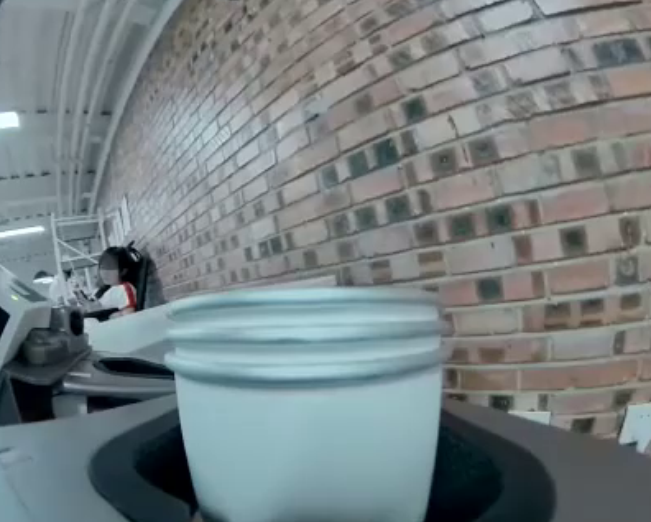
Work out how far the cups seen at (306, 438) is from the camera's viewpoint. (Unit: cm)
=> 4.5 cm
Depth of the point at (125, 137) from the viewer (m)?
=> 1.466 m
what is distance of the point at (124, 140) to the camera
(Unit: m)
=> 1.492 m
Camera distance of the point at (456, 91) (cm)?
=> 36.2 cm
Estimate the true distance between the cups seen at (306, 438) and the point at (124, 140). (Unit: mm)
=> 2323 mm
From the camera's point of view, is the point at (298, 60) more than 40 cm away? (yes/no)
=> yes
